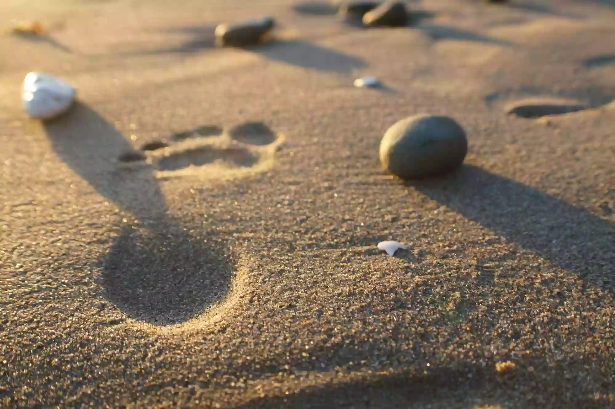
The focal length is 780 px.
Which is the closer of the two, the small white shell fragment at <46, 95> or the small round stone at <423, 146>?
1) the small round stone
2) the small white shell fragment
1
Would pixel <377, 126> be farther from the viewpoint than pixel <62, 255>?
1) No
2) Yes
2
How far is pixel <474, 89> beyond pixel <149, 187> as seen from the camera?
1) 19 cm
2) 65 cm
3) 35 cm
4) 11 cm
4
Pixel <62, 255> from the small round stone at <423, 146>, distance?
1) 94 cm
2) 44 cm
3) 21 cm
3
